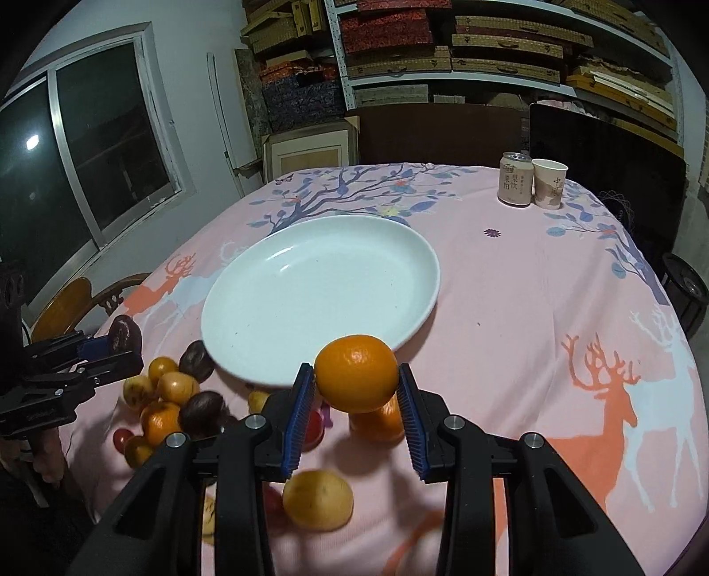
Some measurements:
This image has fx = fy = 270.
**Question:** What width must the gripper clear to close on the orange near [355, 368] in centimeters? Reply in plain English.
**Answer:** A grasp on the orange near [355, 368] requires a jaw opening of about 3.5 cm.

**Question:** What is the distance between the camera and the orange near [355, 368] in centimeters? Reply in plain English.
**Answer:** The z-distance from the camera to the orange near [355, 368] is 10.5 cm.

**Question:** What's the depth to the paper cup in centimeters? Reply in plain English.
**Answer:** The estimated depth of the paper cup from the camera is 34.7 cm.

